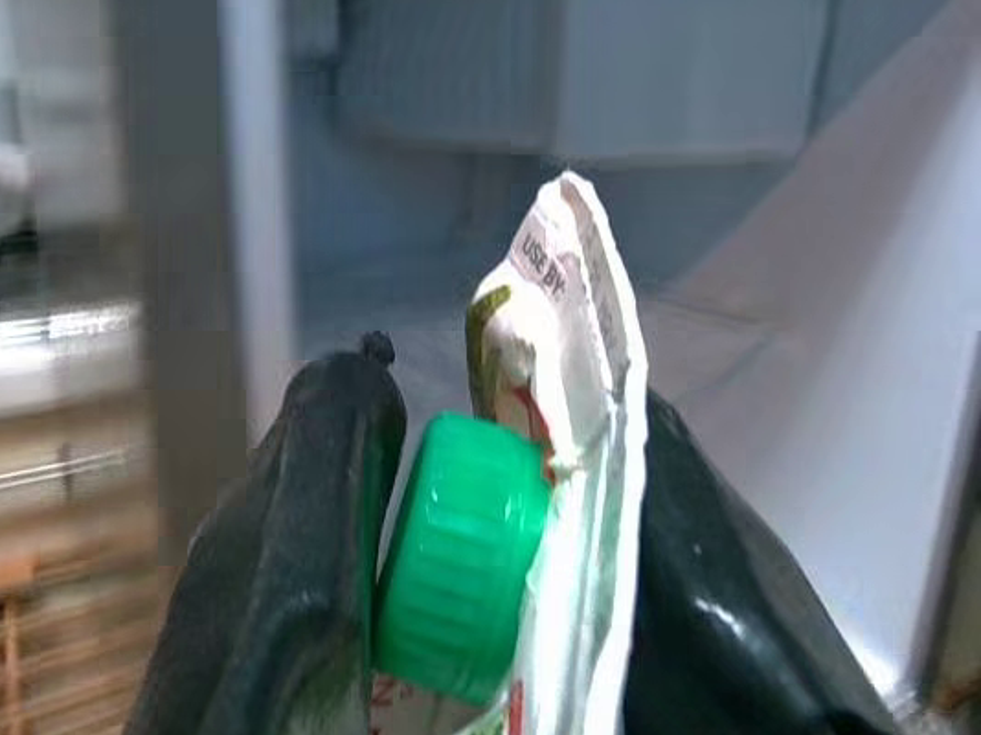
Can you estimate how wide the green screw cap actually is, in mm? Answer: 14 mm wide.
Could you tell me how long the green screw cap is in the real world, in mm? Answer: About 27 mm, I think.
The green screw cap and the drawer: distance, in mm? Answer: Around 284 mm.
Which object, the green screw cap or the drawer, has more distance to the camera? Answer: The more distant is the drawer.
